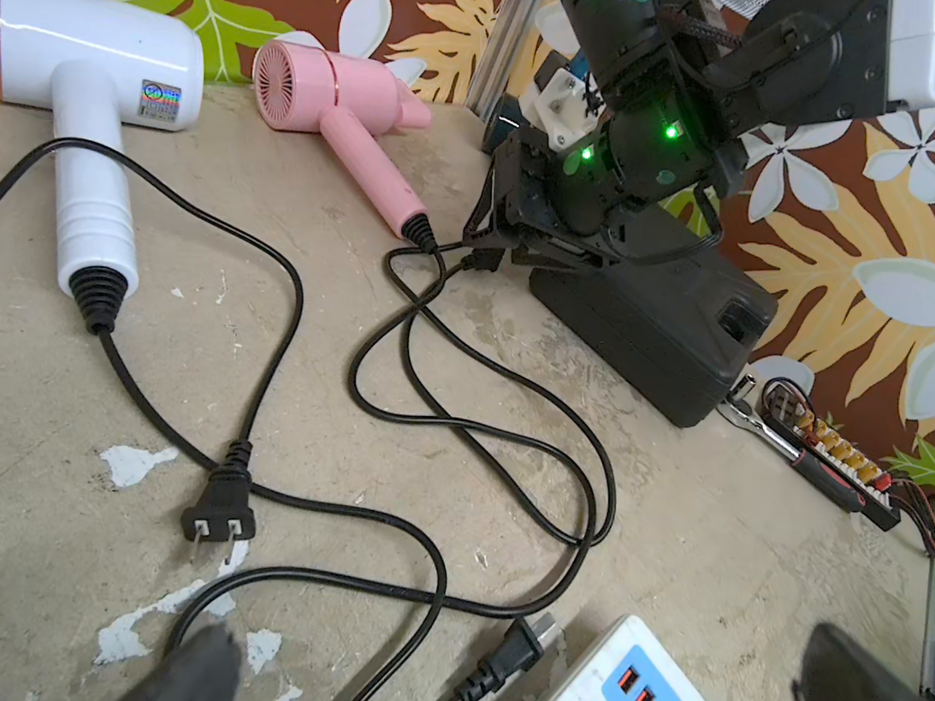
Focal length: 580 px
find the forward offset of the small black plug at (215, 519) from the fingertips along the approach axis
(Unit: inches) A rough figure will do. approximately 5 in
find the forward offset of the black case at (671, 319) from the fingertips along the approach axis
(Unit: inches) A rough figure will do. approximately 14 in
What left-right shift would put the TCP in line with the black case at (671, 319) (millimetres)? 118 mm right
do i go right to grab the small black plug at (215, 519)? no
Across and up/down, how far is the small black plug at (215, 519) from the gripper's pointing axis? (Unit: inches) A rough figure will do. 5 in left, 3 in down
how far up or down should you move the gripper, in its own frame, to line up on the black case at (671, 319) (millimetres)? 111 mm down
